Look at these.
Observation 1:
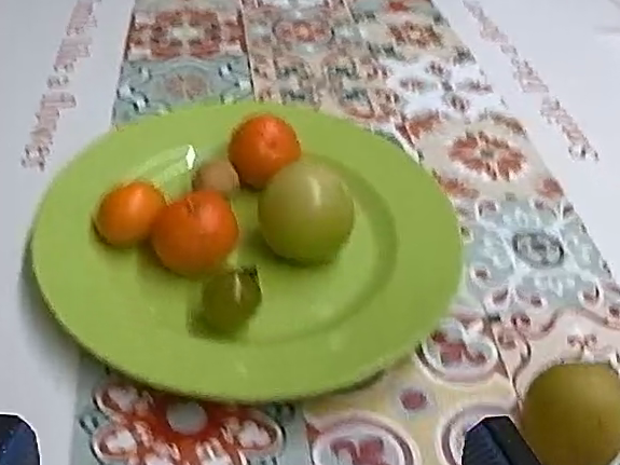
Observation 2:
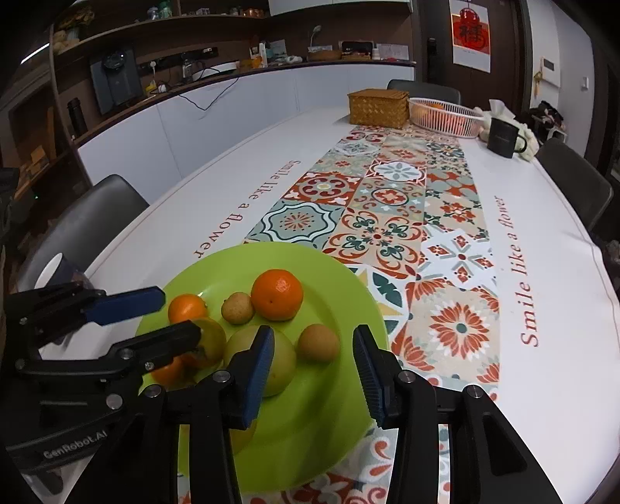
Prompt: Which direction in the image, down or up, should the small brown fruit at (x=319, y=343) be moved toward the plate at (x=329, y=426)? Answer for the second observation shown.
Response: down

